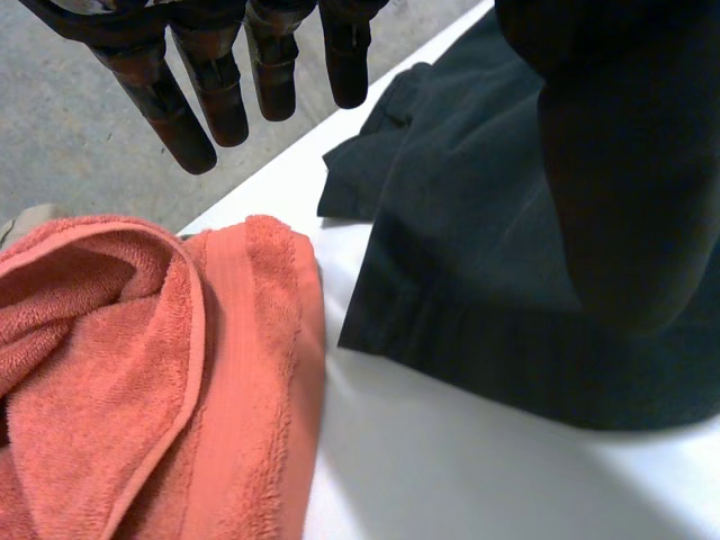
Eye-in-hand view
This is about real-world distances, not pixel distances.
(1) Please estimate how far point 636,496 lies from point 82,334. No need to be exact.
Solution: 287 mm.
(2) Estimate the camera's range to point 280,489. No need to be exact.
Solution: 178 mm.
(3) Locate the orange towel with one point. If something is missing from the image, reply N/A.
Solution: 136,371
